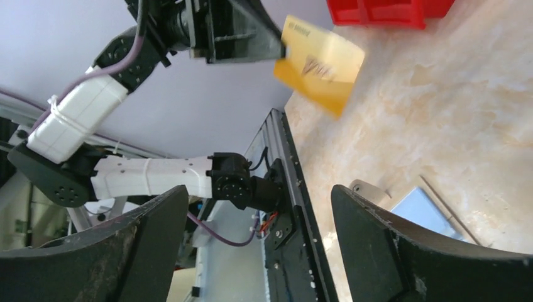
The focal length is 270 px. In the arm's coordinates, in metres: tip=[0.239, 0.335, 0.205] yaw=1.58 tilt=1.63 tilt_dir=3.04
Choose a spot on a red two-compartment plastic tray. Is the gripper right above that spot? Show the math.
Red two-compartment plastic tray: at (389, 12)
Spot straight below the gripper: (468, 266)
Offset right in the image ~ 0.095 m, ignoring height (the point only appears left of the landing spot because of the viewpoint)
Offset up in the image ~ 0.287 m
Image right, in the arm's axes = (cos(yaw), sin(yaw)) = (cos(1.58), sin(1.58)) = (-0.009, 1.000)
Image up, in the arm's axes = (-sin(yaw), cos(yaw)) = (-1.000, -0.009)
Move = offset right * image right + offset up * image up = 0.095 * (-0.009, 1.000) + 0.287 * (-1.000, -0.009) = (-0.288, 0.092) m
Goal = tip + move = (0.239, 0.335) + (-0.288, 0.092) = (-0.049, 0.427) m
Length of the move = sqrt((-0.288)**2 + 0.092**2) = 0.302 m
Lined up (within 0.02 m)? 0.302 >= 0.02, so no
